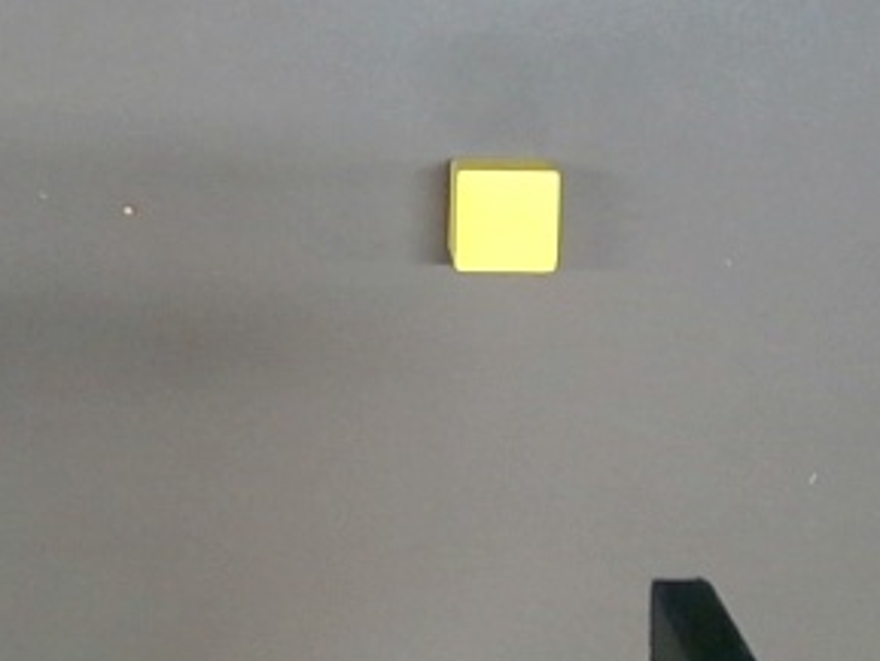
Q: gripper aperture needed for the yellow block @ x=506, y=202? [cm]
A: 5.2 centimetres
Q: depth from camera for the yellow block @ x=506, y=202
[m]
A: 0.563 metres
